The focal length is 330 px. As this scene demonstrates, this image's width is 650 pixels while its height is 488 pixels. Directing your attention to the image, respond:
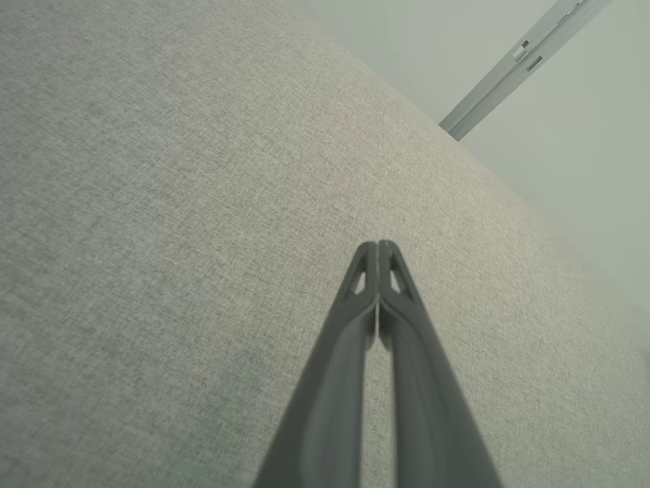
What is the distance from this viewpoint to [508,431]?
0.197 m

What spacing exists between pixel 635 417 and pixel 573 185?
2.119 ft

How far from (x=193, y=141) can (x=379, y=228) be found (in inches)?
4.94

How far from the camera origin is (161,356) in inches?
5.42

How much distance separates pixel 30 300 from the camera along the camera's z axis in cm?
12.7

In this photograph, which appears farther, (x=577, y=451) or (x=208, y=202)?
(x=577, y=451)

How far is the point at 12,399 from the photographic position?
11.5 centimetres

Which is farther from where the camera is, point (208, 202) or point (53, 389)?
point (208, 202)

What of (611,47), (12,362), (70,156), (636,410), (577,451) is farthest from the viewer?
(611,47)

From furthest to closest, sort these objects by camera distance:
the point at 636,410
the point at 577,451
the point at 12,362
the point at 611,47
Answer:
the point at 611,47
the point at 636,410
the point at 577,451
the point at 12,362

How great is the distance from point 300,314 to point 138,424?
0.250 ft

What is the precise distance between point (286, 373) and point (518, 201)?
404mm

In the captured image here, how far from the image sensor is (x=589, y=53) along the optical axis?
54.8 cm

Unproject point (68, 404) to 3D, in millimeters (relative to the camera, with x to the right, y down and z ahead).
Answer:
(-87, 55, 121)

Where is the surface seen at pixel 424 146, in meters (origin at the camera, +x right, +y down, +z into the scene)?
(0.107, -0.105, 0.337)

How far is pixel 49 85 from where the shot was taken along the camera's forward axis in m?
0.165

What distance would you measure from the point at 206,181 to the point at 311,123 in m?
0.106

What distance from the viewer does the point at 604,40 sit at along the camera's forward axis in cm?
52.5

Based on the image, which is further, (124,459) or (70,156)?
(70,156)

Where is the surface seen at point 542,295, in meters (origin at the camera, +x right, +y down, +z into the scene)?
(0.211, 0.050, 0.295)

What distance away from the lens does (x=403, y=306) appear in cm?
7.7

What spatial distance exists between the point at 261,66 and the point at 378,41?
0.509 meters

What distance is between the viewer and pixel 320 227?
0.660ft
